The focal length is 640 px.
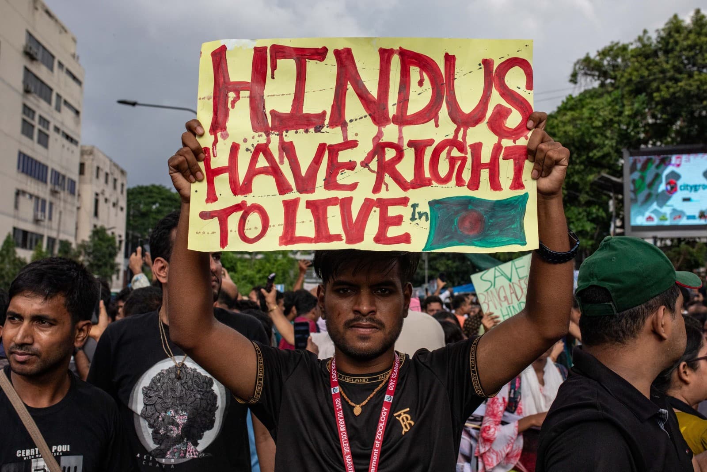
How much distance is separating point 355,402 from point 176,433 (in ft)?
3.37

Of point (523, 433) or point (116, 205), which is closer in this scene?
point (523, 433)

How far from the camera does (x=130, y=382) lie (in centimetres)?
281

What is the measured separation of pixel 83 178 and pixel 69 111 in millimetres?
7498

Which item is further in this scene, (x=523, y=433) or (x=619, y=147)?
(x=619, y=147)

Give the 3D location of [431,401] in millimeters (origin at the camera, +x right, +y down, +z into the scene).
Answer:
(253, 537, 2096)

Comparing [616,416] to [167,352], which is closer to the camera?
[616,416]

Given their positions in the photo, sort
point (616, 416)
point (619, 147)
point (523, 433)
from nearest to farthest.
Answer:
point (616, 416)
point (523, 433)
point (619, 147)

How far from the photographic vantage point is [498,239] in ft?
6.66

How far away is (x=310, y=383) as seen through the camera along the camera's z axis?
219 centimetres

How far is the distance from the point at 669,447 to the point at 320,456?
3.63 ft

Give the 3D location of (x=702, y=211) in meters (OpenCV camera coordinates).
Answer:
(10.70, -0.74, 19.70)

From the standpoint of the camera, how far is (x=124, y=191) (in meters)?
69.9

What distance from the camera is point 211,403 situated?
2.83 metres

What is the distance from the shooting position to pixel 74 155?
54.2m

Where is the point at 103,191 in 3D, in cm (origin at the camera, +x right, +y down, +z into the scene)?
(-2409, -425, 6188)

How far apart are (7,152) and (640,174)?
38.2 meters

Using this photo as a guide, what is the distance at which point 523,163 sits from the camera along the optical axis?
207 centimetres

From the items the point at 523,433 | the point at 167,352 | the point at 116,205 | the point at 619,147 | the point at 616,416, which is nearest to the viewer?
the point at 616,416

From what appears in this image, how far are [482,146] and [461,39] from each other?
36 cm

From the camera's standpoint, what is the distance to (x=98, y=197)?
60.7m

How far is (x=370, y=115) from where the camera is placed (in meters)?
2.12

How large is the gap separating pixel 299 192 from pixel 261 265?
1086 inches
